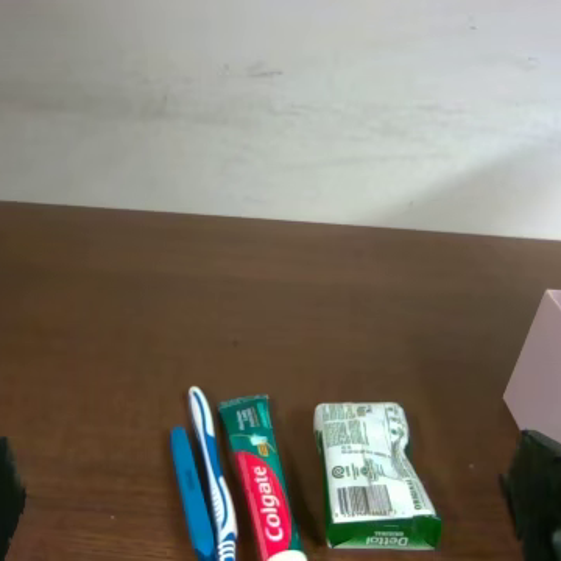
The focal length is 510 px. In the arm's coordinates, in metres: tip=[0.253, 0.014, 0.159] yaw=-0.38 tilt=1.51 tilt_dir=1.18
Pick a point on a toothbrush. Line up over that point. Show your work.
Toothbrush: pixel (223, 511)
Where the gripper would land: below the picture
Error right in the picture ~ -0.014 m
Error up in the picture ~ 0.102 m
Picture right, in the arm's axes = (cos(yaw), sin(yaw)) = (cos(-0.38), sin(-0.38)) = (0.929, -0.371)
Picture up, in the arm's axes = (-sin(yaw), cos(yaw)) = (0.371, 0.929)
Move = error right * picture right + error up * picture up = -0.014 * (0.929, -0.371) + 0.102 * (0.371, 0.929) = (0.025, 0.100) m
Goal = tip + move = (0.253, 0.014) + (0.025, 0.100) = (0.278, 0.114) m
Distance to move = sqrt(0.025**2 + 0.100**2) = 0.103 m
Lined up before the move (within 0.02 m)? 0.103 >= 0.02, so no
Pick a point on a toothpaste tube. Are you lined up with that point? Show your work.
Toothpaste tube: pixel (243, 412)
Where the gripper would land: below the picture
Error right in the picture ~ -0.006 m
Error up in the picture ~ 0.177 m
Picture right, in the arm's axes = (cos(yaw), sin(yaw)) = (cos(-0.38), sin(-0.38)) = (0.929, -0.371)
Picture up, in the arm's axes = (-sin(yaw), cos(yaw)) = (0.371, 0.929)
Move = error right * picture right + error up * picture up = -0.006 * (0.929, -0.371) + 0.177 * (0.371, 0.929) = (0.060, 0.167) m
Goal = tip + move = (0.253, 0.014) + (0.060, 0.167) = (0.313, 0.181) m
Distance to move = sqrt(0.060**2 + 0.167**2) = 0.177 m
Lined up (within 0.02 m)? 0.177 >= 0.02, so no
